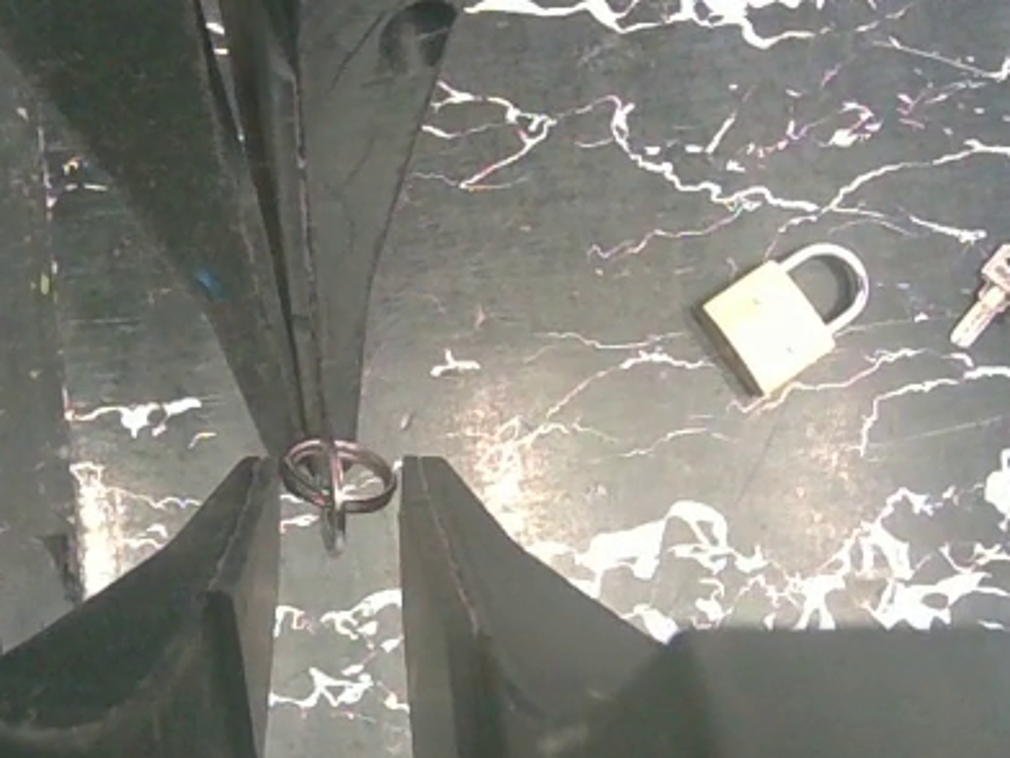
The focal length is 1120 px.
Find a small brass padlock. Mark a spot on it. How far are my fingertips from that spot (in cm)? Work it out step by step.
Where the fingertips would meet: pixel (340, 477), depth ≈ 14.9 cm
Small brass padlock: pixel (779, 320), depth ≈ 37.7 cm
Ahead = object depth − fingertip depth = 37.7 − 14.9 = 22.8 cm
Right of the fingertips ≈ 14.5 cm
Down from the fingertips ≈ -2.3 cm
Distance = √(ahead² + right² + down²) = √(22.8² + 14.5² + (-2.3)²) = 27.1 cm
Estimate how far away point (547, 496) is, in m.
0.375
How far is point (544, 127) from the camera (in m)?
0.395
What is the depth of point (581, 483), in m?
0.376
